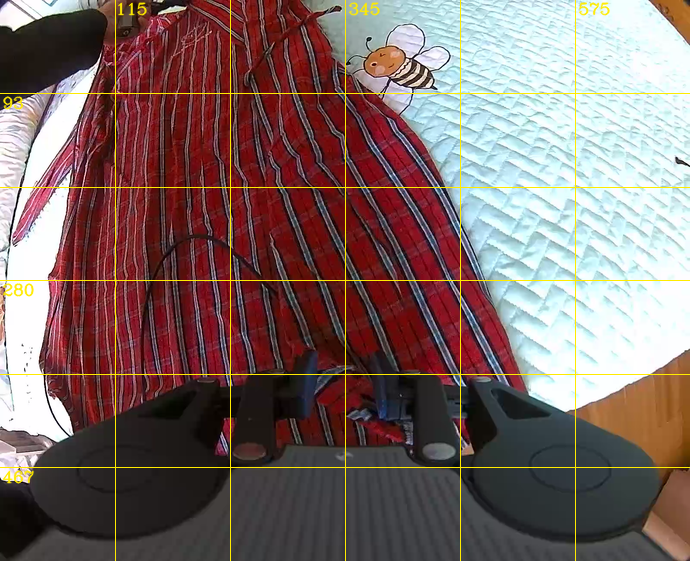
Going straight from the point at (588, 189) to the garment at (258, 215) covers 0.30 metres.
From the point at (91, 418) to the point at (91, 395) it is 0.04 metres.
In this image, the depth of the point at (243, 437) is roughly 0.06 metres.
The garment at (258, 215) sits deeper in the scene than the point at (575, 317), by 0.08 metres.
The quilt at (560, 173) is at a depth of 0.22 metres.
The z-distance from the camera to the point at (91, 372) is 0.31 metres.
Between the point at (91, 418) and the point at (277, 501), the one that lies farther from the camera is the point at (91, 418).
